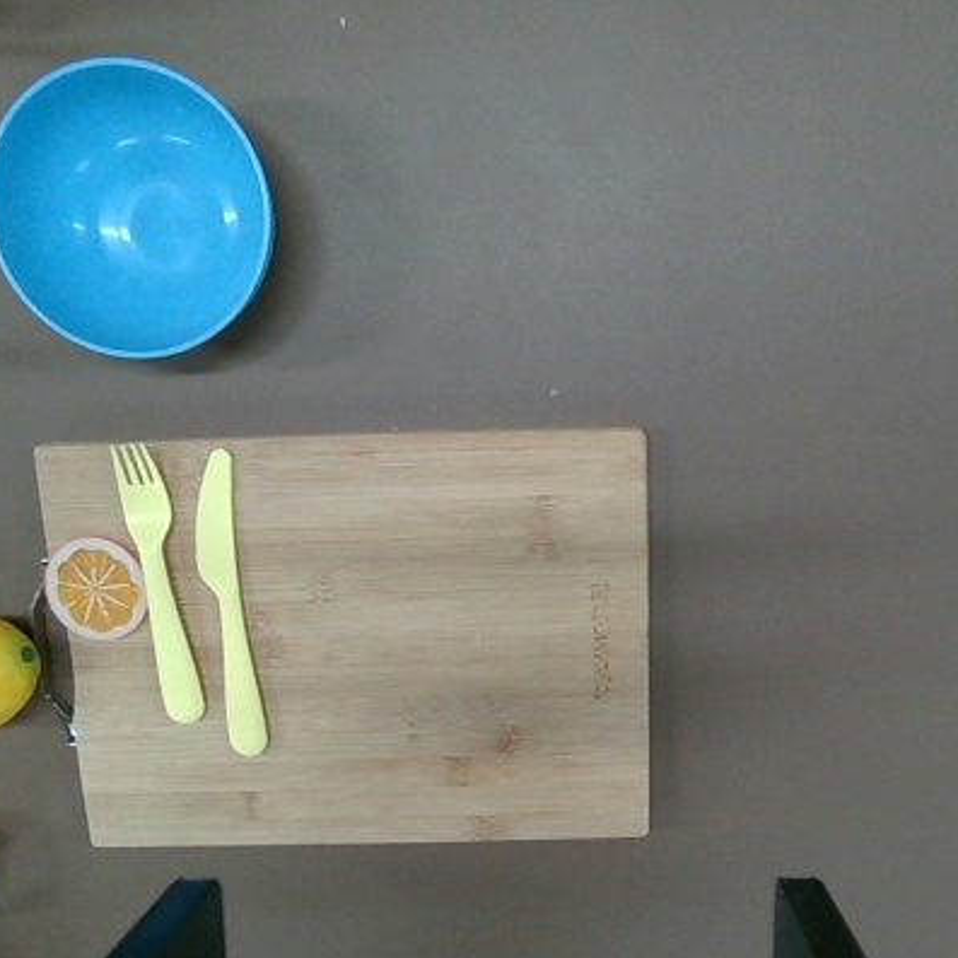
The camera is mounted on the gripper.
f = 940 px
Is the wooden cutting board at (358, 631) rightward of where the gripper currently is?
no

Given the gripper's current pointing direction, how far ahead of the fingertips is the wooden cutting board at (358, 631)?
354 mm

